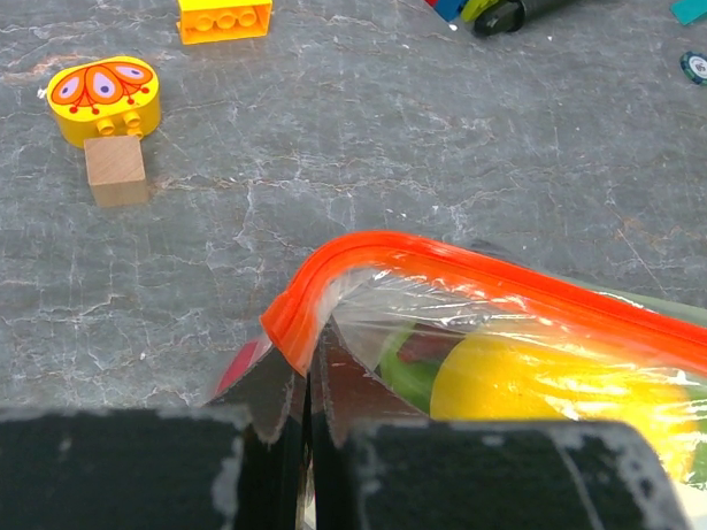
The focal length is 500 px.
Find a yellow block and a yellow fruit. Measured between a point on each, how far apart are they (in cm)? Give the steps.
Yellow block: at (100, 92), depth ≈ 29.1 cm
Yellow fruit: at (507, 378), depth ≈ 15.1 cm
Offset across the image ≈ 22.9 cm
Depth offset = 29.1 − 15.1 = 14.0 cm
Total distance = √(offset across the image² + depth offset²) = √(22.9² + 14.0²) = 26.8 cm
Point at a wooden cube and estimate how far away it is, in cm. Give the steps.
Position in the image: (114, 155)
Opposite edges: (113, 137), (120, 205)
Span in the image = √((120 − 113)² + (205 − 137)²) = 68 px
Physical span ≈ 4.0 cm
Distance = focal length × physical span ÷ span in the image = 500 × 4.0 ÷ 68 = 29.4 cm
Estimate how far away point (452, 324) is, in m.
0.151
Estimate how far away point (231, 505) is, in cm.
3.8
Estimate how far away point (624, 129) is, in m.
0.430
